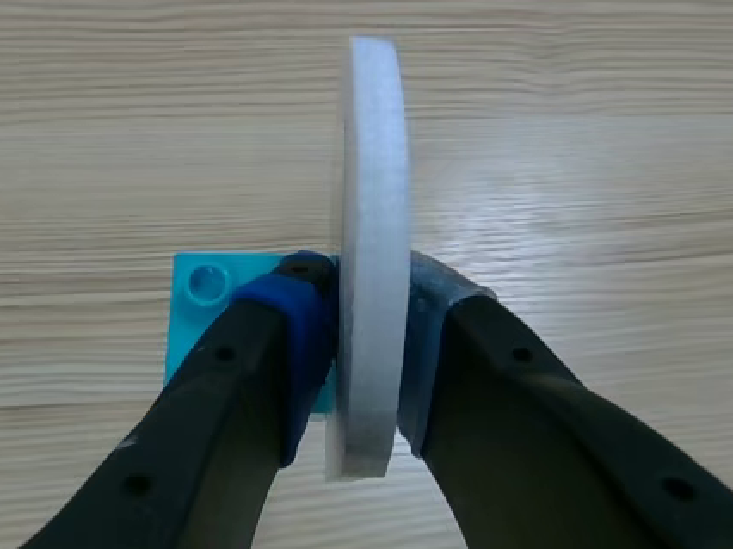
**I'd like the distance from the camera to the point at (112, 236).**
about 22.9 cm

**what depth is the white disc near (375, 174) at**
about 11.6 cm

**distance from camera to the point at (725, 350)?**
about 24.4 cm

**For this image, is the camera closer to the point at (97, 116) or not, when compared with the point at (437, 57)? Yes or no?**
yes

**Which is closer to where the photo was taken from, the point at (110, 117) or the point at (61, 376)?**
the point at (61, 376)

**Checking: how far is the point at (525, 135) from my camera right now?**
about 27.6 cm

